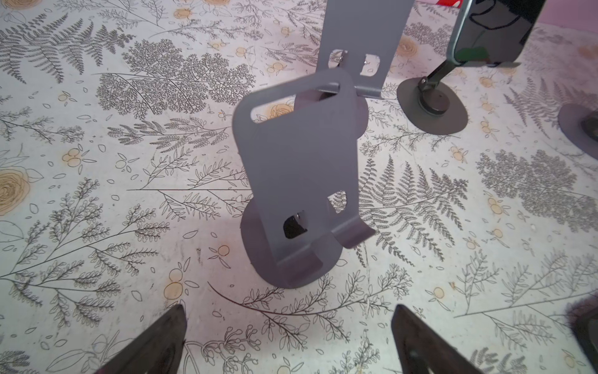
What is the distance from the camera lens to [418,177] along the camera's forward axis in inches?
8.29

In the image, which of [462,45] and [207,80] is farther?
[207,80]

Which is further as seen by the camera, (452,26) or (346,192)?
(452,26)

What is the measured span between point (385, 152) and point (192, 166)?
190 millimetres

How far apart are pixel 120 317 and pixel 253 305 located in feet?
0.29

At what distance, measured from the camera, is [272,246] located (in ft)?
0.36

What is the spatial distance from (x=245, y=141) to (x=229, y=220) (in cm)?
10.6

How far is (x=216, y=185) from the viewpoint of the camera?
0.607 ft

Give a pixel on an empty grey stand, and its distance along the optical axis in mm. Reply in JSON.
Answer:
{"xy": [297, 181], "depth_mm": 100}

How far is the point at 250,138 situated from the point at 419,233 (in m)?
0.18

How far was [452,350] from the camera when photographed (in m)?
0.07

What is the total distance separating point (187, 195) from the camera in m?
0.18

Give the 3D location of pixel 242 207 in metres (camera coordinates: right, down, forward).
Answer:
(-0.042, 0.009, 0.181)

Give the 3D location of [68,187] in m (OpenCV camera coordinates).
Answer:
(-0.182, -0.008, 0.171)

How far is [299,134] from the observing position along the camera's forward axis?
9.2cm

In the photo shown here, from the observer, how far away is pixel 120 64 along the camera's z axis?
0.22 meters

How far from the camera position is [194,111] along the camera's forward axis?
21.1cm

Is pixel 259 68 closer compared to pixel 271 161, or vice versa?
pixel 271 161
